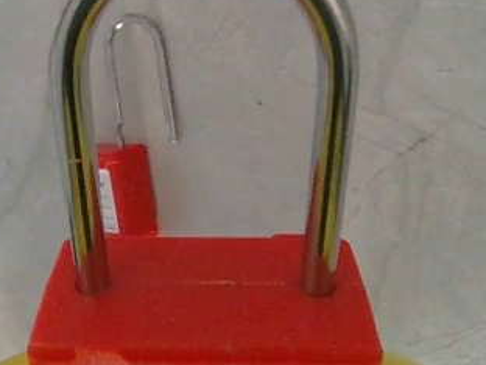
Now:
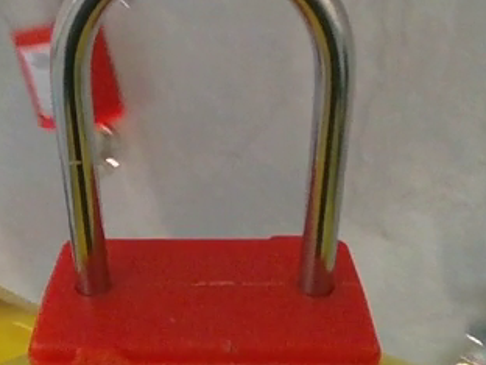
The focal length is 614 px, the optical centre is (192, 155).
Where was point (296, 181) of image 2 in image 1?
hidden
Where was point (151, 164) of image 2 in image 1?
hidden
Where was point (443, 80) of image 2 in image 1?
[453, 248]
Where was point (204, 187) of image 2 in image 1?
hidden
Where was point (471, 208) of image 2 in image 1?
[472, 359]
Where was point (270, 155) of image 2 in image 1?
hidden
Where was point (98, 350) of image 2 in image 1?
on the gripper
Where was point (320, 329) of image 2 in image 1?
on the gripper
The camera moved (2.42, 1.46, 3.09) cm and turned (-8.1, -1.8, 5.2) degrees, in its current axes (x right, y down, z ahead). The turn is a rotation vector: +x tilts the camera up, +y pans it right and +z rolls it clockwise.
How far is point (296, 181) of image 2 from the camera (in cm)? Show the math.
Same point in image 1: hidden, so can't triangulate
Estimated depth ≈ 21.5 cm
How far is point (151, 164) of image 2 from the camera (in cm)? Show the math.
Same point in image 1: hidden, so can't triangulate
Estimated depth ≈ 26.6 cm
